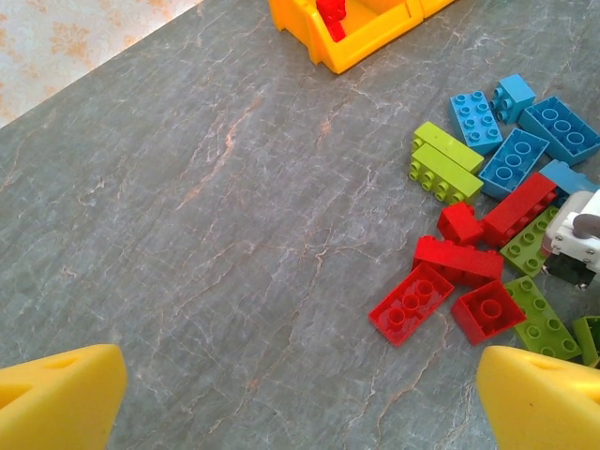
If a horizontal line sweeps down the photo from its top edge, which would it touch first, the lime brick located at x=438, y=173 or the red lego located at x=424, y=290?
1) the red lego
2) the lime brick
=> 2
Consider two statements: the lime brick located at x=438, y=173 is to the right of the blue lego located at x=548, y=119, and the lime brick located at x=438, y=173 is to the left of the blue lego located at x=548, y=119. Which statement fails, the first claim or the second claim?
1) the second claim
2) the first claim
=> 2
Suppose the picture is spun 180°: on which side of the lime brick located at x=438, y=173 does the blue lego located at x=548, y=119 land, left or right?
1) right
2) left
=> 2
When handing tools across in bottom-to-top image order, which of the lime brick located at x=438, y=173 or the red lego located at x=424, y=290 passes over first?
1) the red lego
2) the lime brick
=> 1
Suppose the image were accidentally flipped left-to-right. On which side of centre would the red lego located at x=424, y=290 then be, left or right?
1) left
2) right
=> 1
